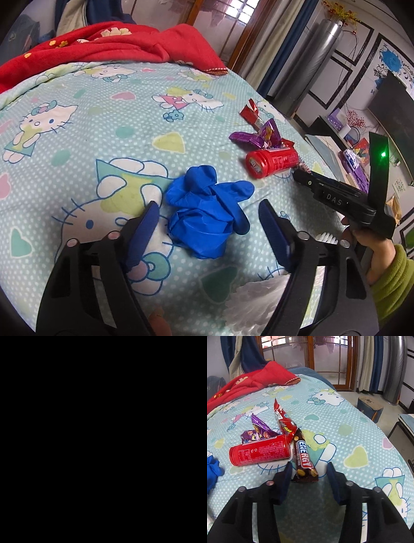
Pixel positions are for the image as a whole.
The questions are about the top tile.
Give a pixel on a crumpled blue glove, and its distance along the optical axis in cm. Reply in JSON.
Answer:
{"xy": [207, 214], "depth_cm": 10.4}

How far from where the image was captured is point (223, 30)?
1.352 meters

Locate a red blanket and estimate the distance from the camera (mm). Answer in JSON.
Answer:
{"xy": [103, 49], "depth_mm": 220}

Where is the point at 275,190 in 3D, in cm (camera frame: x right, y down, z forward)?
(8.4, 3.2, 18.1)

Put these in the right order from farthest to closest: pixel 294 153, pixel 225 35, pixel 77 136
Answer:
pixel 225 35 → pixel 294 153 → pixel 77 136

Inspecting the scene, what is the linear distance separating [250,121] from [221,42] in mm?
1860

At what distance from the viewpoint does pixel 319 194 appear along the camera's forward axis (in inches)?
5.90

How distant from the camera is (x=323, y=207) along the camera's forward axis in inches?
7.92

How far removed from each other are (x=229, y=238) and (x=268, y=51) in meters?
2.069

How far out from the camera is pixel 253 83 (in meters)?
1.789

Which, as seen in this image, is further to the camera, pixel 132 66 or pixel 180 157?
pixel 132 66

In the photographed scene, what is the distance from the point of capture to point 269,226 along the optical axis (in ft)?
0.304

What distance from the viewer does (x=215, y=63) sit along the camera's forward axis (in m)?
0.363

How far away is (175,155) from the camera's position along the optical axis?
159 mm

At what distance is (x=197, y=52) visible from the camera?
33.6 cm

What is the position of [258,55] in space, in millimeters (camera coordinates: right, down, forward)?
(643, -1366, 1574)

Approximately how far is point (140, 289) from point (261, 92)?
7.544 ft

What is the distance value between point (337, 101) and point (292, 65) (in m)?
0.855
